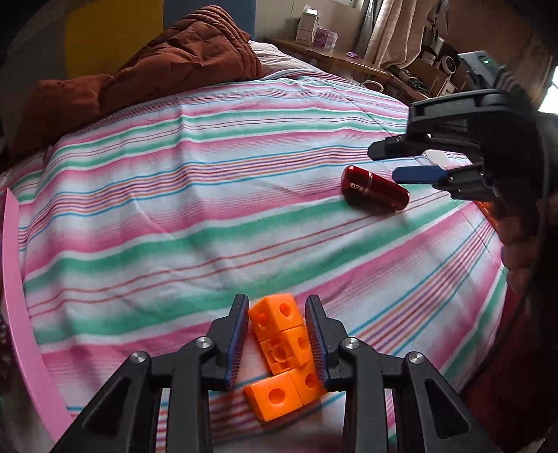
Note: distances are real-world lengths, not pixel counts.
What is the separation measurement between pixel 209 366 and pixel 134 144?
240 mm

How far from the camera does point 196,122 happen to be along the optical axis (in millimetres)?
239

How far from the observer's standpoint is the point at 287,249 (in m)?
0.155

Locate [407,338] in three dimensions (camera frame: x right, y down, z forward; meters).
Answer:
(0.094, 0.079, 0.125)

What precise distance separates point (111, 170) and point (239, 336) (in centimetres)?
20.2

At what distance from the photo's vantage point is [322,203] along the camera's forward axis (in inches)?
7.50

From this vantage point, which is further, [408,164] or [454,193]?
[408,164]

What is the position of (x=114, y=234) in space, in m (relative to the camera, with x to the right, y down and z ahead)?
(-0.124, 0.003, 0.133)

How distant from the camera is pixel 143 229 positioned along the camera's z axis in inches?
5.56

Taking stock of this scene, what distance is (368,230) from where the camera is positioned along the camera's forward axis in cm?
18.1

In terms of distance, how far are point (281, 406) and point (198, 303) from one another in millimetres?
75

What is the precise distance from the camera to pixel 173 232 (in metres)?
0.145

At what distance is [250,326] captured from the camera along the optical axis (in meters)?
0.113

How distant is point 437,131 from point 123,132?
32.0cm

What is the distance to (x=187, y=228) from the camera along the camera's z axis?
149mm

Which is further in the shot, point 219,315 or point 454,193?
point 454,193

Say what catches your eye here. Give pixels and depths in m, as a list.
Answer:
- shiny red capsule-shaped case (375,188): 0.193 m
- striped bedspread (206,208): 0.162 m
- brown quilt (152,75): 0.237 m

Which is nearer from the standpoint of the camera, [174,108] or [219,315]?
[219,315]
